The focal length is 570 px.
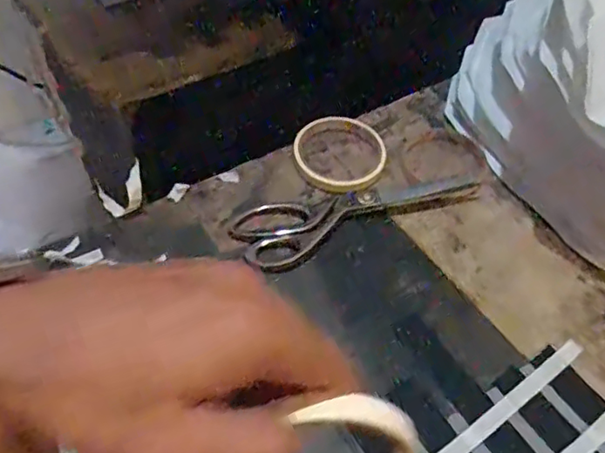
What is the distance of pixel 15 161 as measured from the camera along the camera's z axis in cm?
111.7

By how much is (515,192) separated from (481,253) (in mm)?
81

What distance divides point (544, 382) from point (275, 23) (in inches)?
16.38

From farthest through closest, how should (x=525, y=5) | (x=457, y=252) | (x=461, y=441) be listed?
1. (x=525, y=5)
2. (x=457, y=252)
3. (x=461, y=441)

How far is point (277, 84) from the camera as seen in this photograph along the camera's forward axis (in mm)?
631

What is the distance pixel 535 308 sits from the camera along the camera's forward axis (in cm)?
45.8

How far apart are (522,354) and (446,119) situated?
26.2 centimetres

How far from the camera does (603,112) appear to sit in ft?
1.35

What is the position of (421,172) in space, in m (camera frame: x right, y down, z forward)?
(0.115, -0.052, 0.546)

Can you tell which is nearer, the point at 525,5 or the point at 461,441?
the point at 461,441

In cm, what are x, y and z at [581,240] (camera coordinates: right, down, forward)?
(24.6, 1.2, 50.0)

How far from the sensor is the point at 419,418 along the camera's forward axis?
15.50 inches

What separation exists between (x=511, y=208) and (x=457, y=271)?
3.75 inches

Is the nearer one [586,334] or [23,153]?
[586,334]

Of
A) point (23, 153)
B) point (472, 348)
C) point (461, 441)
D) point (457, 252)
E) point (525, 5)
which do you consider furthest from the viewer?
point (23, 153)

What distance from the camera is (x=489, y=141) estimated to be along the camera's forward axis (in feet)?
1.85

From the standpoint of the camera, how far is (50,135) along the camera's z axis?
1.09 m

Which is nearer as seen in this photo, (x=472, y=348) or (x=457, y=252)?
(x=472, y=348)

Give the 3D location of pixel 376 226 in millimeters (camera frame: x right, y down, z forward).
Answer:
(65, 0, 498)

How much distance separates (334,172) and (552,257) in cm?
20.9

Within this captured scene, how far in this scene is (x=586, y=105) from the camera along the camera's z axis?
16.33 inches

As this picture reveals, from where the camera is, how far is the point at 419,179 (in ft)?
1.77

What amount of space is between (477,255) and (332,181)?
0.482ft
